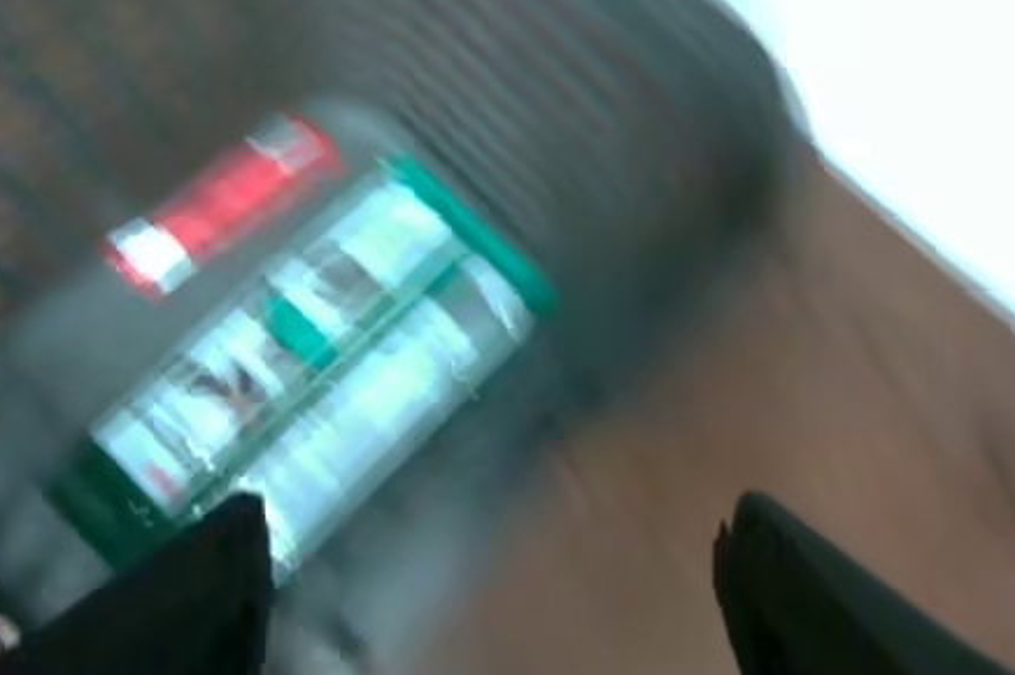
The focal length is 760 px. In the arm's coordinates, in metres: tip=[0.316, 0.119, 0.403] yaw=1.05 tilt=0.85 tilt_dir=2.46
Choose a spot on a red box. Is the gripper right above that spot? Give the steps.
Red box: pixel (222, 208)
Going straight down, the gripper lands at: (372, 553)
Gap right in the picture ≈ -0.111 m
Gap up in the picture ≈ 0.210 m
Picture right, in the arm's axes = (cos(yaw), sin(yaw)) = (cos(1.05), sin(1.05)) = (0.498, 0.867)
Picture up, in the arm's axes = (-sin(yaw), cos(yaw)) = (-0.867, 0.498)
Move = gap right × picture right + gap up × picture up = -0.111 × (0.498, 0.867) + 0.210 × (-0.867, 0.498) = (-0.237, 0.008) m
Goal = tip + move = (0.316, 0.119) + (-0.237, 0.008) = (0.079, 0.127) m
Length of the move = √((-0.237)² + 0.008²) = 0.237 m
Lined up (within 0.02 m)? 0.237 ≥ 0.02, so no
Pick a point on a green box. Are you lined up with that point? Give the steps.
Green box: pixel (327, 368)
Going straight down, the gripper lands at: (372, 553)
Gap right in the picture ≈ -0.034 m
Gap up in the picture ≈ 0.107 m
Picture right, in the arm's axes = (cos(yaw), sin(yaw)) = (cos(1.05), sin(1.05)) = (0.498, 0.867)
Picture up, in the arm's axes = (-sin(yaw), cos(yaw)) = (-0.867, 0.498)
Move = gap right × picture right + gap up × picture up = -0.034 × (0.498, 0.867) + 0.107 × (-0.867, 0.498) = (-0.110, 0.024) m
Goal = tip + move = (0.316, 0.119) + (-0.110, 0.024) = (0.206, 0.143) m
Length of the move = √((-0.110)² + 0.024²) = 0.113 m
Lined up (within 0.02 m)? 0.113 ≥ 0.02, so no
